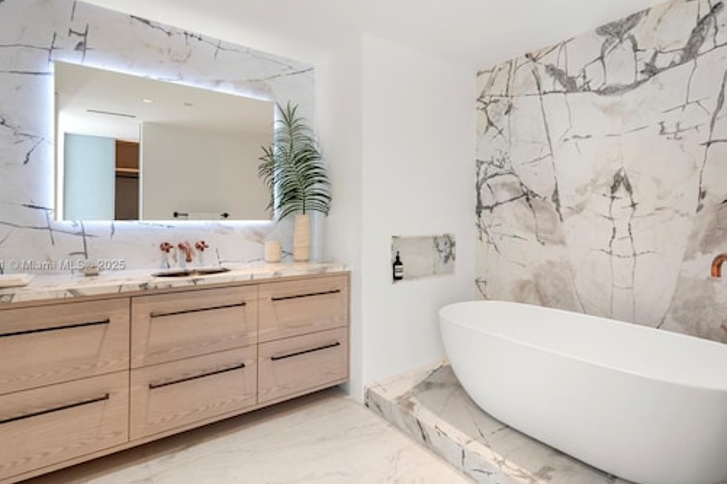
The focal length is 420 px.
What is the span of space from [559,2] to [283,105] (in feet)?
6.35

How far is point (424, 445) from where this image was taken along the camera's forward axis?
2.24 m

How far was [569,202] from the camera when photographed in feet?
9.03

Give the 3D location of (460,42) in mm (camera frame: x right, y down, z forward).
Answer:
(674, -1349, 2884)

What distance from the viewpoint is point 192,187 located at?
292 cm

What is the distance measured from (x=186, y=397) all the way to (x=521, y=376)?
176 cm

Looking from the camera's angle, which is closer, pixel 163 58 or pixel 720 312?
pixel 720 312

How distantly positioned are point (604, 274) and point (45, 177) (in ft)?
10.8

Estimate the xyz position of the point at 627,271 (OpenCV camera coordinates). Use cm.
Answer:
(164, 18, 244)

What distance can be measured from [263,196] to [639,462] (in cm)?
273

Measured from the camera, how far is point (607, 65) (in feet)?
8.34

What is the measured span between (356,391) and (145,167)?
1.97m

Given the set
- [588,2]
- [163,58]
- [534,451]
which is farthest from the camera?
[163,58]

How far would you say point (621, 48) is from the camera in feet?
8.11

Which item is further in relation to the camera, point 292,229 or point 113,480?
point 292,229

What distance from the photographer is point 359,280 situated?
2.82 m

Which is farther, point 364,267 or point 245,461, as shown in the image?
point 364,267

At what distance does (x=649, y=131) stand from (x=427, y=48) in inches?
60.8

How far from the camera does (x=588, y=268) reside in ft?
8.67

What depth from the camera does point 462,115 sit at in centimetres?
333

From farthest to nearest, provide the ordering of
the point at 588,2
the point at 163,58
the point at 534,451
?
the point at 163,58 > the point at 588,2 > the point at 534,451

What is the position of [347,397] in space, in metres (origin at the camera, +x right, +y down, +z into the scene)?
(-0.10, 1.10, 2.91)

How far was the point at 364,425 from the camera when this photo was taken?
8.24ft
